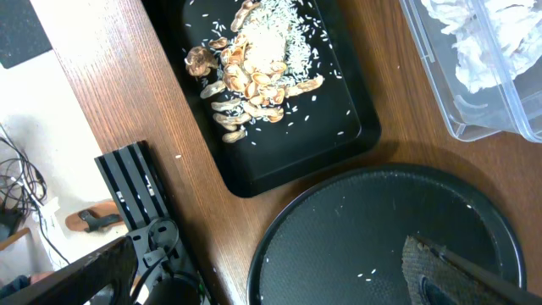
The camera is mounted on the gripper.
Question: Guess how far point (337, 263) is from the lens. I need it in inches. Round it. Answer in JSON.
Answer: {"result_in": 15}

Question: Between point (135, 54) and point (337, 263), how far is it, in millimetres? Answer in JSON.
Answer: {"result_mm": 374}

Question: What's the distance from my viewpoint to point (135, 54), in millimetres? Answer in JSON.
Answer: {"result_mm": 333}

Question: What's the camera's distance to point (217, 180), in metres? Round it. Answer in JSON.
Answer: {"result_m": 0.36}

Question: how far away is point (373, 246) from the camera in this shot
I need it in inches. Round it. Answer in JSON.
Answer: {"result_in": 14}

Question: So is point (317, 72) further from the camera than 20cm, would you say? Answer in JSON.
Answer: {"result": true}

